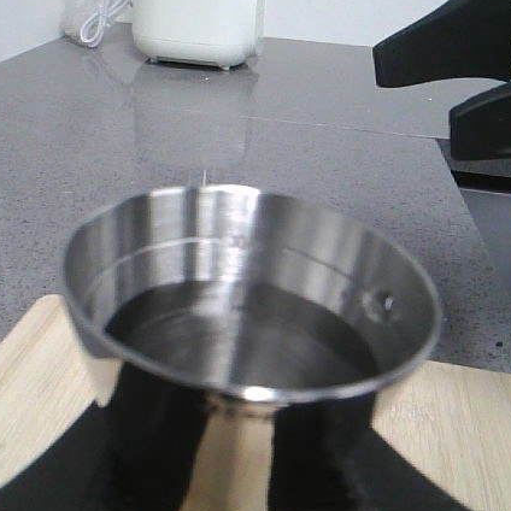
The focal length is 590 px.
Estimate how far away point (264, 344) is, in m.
0.10
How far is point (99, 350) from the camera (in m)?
0.06
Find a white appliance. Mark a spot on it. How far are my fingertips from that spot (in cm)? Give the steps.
Where the fingertips would meet: at (217, 401), depth ≈ 11.6 cm
White appliance: at (197, 9), depth ≈ 91.0 cm
Forward = object depth − fingertip depth = 91.0 − 11.6 = 79.4 cm
Right of the fingertips ≈ -3.4 cm
Down from the fingertips ≈ -37.4 cm
Straight-line distance = √(forward² + right² + down²) = √(79.4² + (-3.4)² + (-37.4)²) = 87.8 cm
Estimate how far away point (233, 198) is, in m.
0.10
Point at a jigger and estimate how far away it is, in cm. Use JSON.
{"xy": [250, 306], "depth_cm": 10.2}
